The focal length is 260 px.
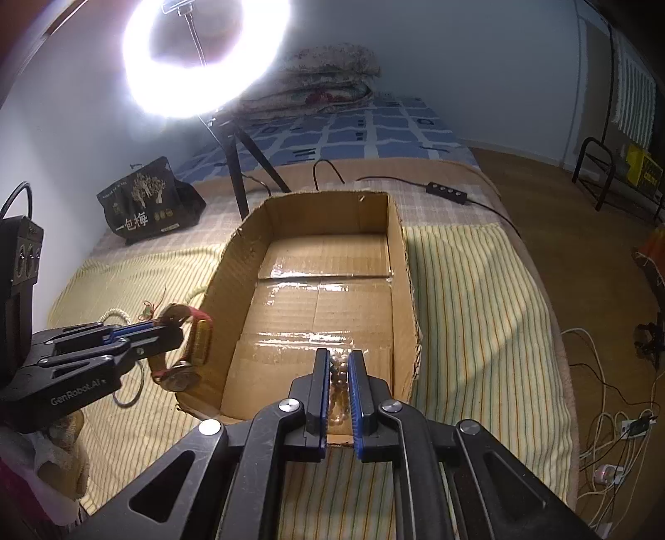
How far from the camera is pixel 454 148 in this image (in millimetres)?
548

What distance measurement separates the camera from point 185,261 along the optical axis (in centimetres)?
35.3

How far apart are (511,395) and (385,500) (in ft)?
0.471

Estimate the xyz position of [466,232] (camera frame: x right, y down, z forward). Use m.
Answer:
(0.177, -0.075, 0.304)

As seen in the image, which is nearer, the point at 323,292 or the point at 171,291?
the point at 323,292

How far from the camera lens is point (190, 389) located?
168 mm

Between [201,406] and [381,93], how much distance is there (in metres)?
1.632

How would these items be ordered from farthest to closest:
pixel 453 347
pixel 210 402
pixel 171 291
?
1. pixel 171 291
2. pixel 453 347
3. pixel 210 402

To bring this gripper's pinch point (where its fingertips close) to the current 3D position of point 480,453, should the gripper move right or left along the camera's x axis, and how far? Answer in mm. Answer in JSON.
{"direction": "right", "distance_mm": 37}

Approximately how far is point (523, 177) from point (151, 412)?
1719 millimetres

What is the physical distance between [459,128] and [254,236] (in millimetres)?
1607

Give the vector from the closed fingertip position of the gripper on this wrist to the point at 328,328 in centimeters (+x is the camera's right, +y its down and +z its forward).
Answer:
(-0.6, 0.2, 11.8)

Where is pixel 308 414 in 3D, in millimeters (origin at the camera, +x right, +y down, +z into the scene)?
(-8, 39, 72)

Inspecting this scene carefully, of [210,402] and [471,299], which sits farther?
[471,299]

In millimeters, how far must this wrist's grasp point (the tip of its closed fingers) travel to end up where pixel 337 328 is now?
116

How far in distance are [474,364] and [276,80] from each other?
1.166 metres

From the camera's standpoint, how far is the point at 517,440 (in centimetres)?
15.1

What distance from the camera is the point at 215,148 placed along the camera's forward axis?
83.6 centimetres

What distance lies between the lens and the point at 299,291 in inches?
11.00

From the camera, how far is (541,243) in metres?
0.744

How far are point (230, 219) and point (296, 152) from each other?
33.0cm

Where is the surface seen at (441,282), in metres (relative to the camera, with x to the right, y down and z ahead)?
(0.117, -0.007, 0.262)

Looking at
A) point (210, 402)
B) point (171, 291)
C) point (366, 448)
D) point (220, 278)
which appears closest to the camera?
point (366, 448)

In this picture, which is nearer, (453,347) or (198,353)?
(198,353)

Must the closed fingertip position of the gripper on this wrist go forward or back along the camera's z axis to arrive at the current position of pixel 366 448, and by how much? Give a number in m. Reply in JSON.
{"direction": "back", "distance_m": 0.068}

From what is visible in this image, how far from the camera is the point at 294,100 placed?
861 mm

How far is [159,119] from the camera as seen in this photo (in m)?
0.626
